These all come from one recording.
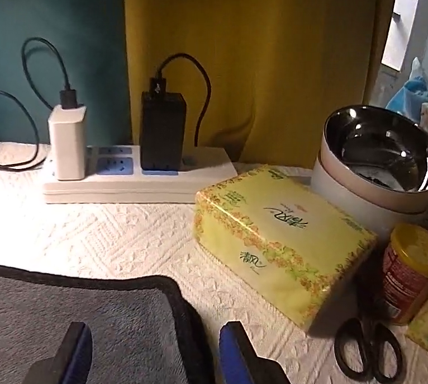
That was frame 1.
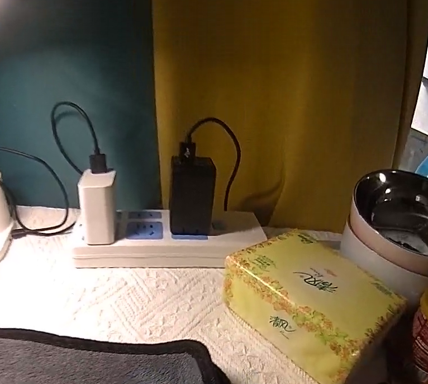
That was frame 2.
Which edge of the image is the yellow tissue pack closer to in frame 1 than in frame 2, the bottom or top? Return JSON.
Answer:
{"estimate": "top"}
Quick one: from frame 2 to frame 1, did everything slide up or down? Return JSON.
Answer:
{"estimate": "up"}
